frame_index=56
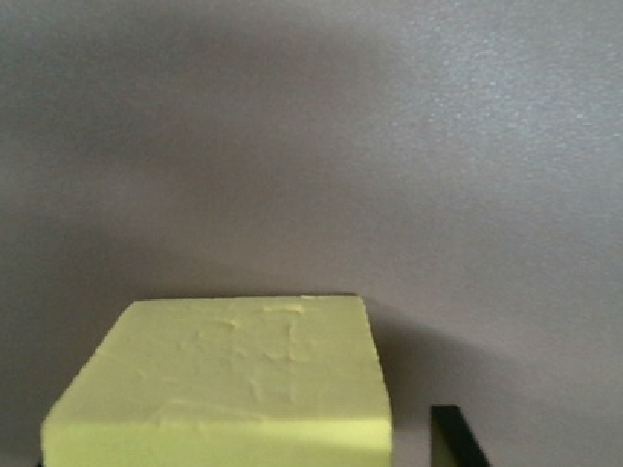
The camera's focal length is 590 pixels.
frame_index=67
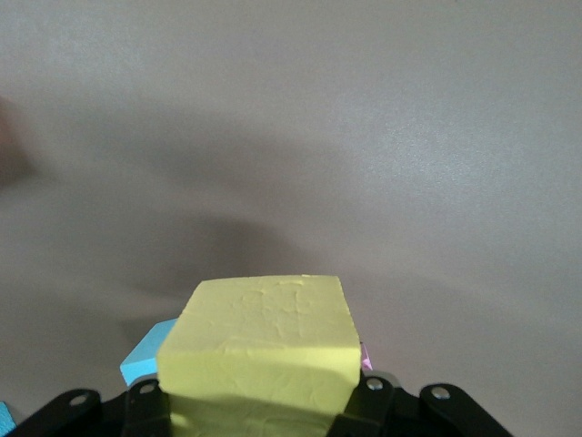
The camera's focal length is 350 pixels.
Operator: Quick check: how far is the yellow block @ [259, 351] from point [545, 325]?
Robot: 26.1 cm
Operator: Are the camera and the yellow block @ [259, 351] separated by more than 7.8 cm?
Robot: Yes
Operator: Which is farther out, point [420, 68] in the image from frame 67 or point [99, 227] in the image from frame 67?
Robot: Point [99, 227] in the image from frame 67
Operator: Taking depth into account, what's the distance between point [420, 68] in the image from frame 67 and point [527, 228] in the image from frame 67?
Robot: 13.8 cm
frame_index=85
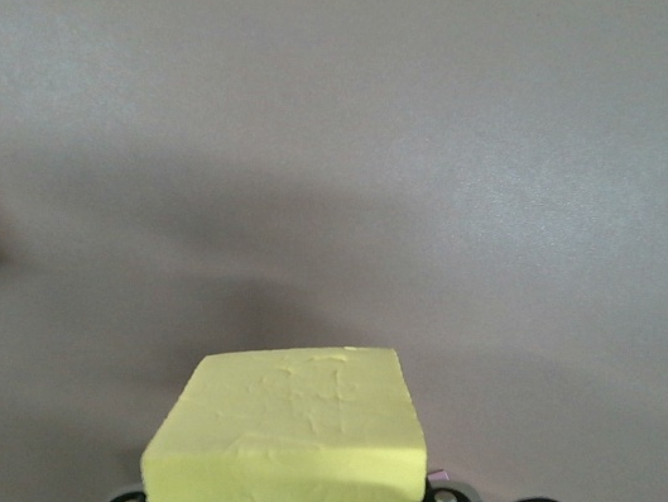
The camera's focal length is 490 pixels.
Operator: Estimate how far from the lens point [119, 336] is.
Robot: 28.8 cm
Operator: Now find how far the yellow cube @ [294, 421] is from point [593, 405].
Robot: 22.0 cm
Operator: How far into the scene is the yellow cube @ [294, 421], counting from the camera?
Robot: 11.8 cm
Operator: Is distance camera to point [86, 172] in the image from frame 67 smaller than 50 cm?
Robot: Yes
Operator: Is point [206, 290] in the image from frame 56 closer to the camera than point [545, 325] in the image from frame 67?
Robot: Yes
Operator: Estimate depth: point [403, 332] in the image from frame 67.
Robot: 27.5 cm
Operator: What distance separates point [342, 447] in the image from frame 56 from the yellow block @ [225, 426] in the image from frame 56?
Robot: 2.0 cm
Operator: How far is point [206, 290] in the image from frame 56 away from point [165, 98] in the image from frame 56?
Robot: 5.1 cm
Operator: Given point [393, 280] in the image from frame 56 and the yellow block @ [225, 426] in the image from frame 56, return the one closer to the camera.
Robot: The yellow block @ [225, 426] in the image from frame 56
